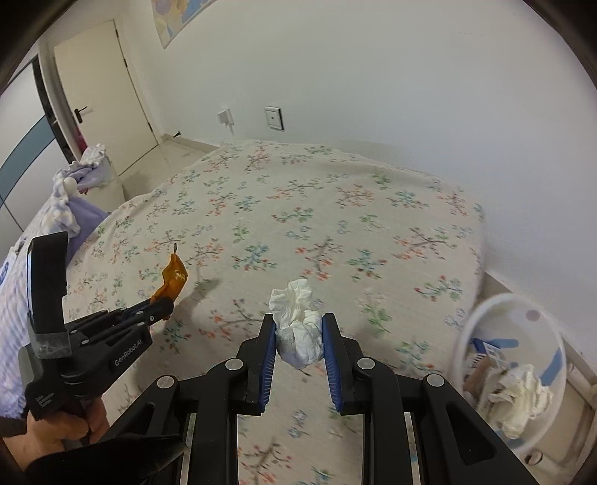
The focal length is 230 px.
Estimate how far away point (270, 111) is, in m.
0.681
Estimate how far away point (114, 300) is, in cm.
25.3
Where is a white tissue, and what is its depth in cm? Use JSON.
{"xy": [299, 342], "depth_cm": 10.5}
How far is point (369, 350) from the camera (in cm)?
17.6
